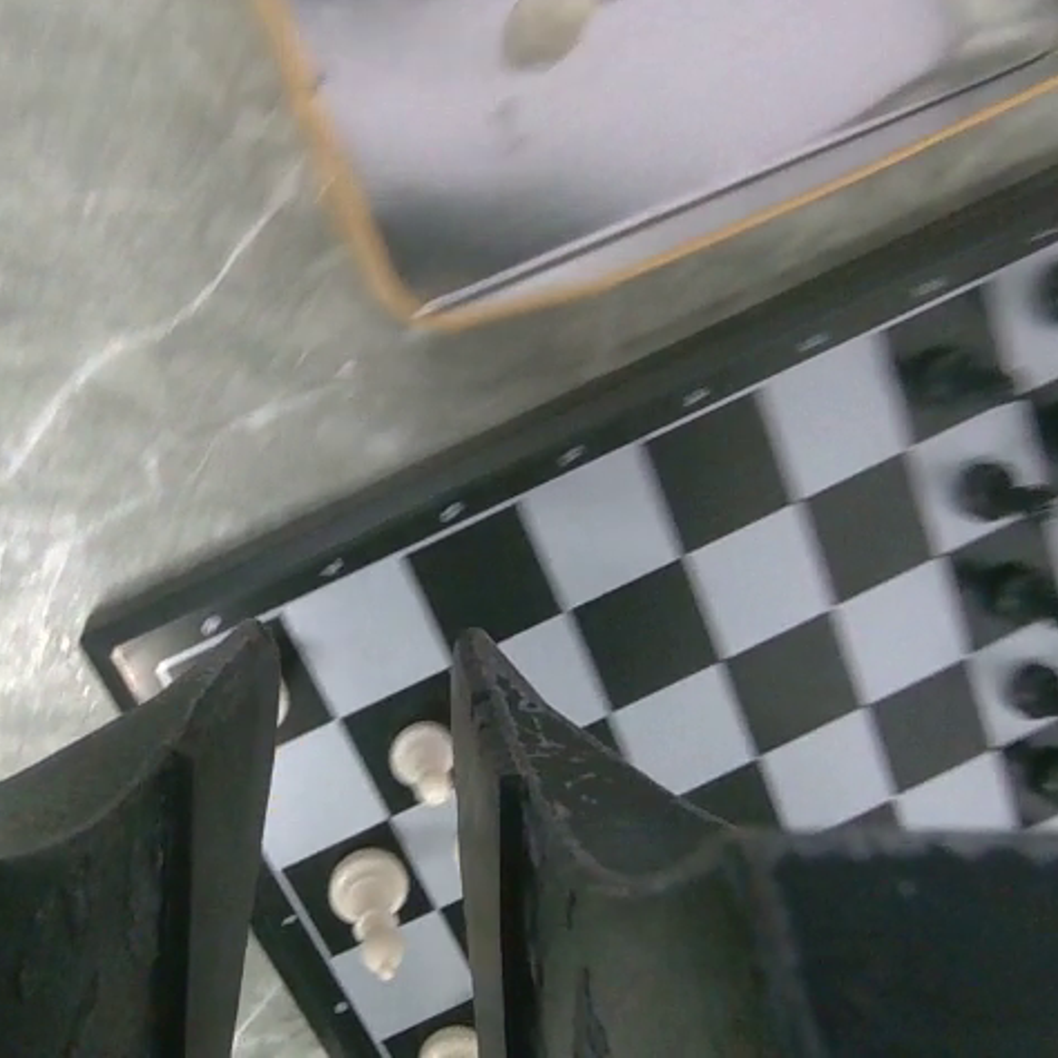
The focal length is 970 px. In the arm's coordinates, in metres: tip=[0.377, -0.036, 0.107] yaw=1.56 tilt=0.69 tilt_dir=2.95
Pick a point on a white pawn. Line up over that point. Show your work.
White pawn: pixel (369, 885)
Going straight down, the gripper lands at: (328, 528)
Gap right in the picture ≈ 0.009 m
Gap up in the picture ≈ -0.092 m
Picture right, in the arm's axes = (cos(yaw), sin(yaw)) = (cos(1.56), sin(1.56)) = (0.011, 1.000)
Picture up, in the arm's axes = (-sin(yaw), cos(yaw)) = (-1.000, 0.011)
Move = gap right × picture right + gap up × picture up = 0.009 × (0.011, 1.000) + (-0.092) × (-1.000, 0.011) = (0.092, 0.008) m
Goal = tip + move = (0.377, -0.036) + (0.092, 0.008) = (0.469, -0.028) m
Length of the move = √(0.092² + 0.008²) = 0.092 m
Lined up to begin with (within 0.02 m)? 0.092 ≥ 0.02, so no
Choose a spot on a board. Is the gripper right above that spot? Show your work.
Board: pixel (704, 543)
Going straight down, the gripper lands at: (328, 528)
Gap right in the picture ≈ 0.093 m
Gap up in the picture ≈ -0.005 m
Picture right, in the arm's axes = (cos(yaw), sin(yaw)) = (cos(1.56), sin(1.56)) = (0.011, 1.000)
Picture up, in the arm's axes = (-sin(yaw), cos(yaw)) = (-1.000, 0.011)
Move = gap right × picture right + gap up × picture up = 0.093 × (0.011, 1.000) + (-0.005) × (-1.000, 0.011) = (0.006, 0.093) m
Goal = tip + move = (0.377, -0.036) + (0.006, 0.093) = (0.383, 0.057) m
Length of the move = √(0.006² + 0.093²) = 0.093 m
Lined up (within 0.02 m)? 0.093 ≥ 0.02, so no
